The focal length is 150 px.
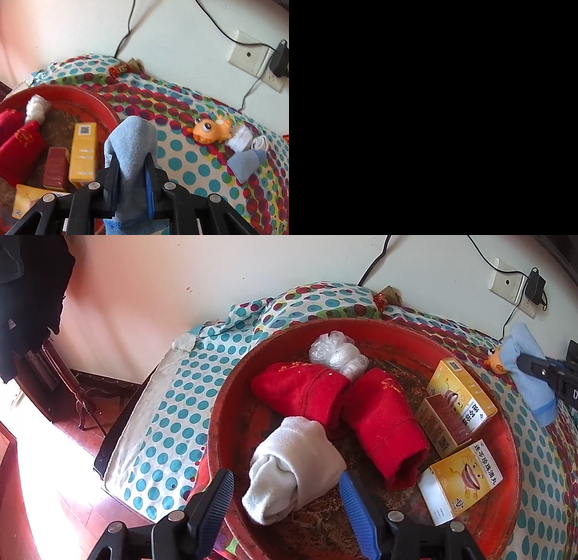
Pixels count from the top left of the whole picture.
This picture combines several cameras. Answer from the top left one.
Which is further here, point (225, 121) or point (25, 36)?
point (25, 36)

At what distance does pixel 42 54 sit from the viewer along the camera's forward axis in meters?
0.515

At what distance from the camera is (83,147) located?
172mm

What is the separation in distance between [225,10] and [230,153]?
0.297m

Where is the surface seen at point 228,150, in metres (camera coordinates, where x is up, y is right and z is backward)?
(-0.066, 0.173, -0.266)

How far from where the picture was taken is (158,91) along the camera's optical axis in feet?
1.171

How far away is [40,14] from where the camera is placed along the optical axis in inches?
14.63

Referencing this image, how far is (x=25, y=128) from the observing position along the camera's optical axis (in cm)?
17.5

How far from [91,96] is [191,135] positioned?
0.661 feet

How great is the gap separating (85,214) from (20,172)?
183 millimetres

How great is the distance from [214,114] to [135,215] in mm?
311

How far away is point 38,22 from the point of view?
40.1 cm

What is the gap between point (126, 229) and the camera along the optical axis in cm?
8.0

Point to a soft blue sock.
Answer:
[132,146]

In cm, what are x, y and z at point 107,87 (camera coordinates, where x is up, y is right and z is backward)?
(6.9, -8.4, -33.5)

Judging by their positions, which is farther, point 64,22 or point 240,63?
point 64,22

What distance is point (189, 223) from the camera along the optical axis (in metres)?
0.049

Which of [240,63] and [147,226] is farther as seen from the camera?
[240,63]
